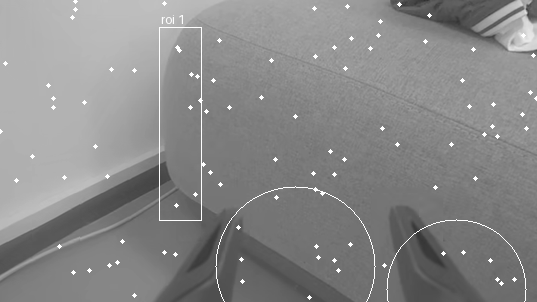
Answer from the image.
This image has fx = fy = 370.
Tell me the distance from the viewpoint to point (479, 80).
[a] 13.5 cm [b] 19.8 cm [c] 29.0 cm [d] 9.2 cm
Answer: c
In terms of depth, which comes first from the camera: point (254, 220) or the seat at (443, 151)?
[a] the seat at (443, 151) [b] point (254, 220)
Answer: a
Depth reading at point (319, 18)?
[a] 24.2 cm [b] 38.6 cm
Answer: b
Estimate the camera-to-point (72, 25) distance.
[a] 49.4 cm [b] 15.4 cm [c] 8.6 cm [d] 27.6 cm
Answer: a
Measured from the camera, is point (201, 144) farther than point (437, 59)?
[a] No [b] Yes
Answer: b
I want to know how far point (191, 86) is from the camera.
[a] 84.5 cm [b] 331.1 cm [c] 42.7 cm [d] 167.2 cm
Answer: c
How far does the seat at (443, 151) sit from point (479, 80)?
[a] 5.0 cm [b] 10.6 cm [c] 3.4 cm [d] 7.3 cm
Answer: d
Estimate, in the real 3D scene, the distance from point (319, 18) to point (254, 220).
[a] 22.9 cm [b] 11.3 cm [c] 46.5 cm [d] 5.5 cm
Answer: a
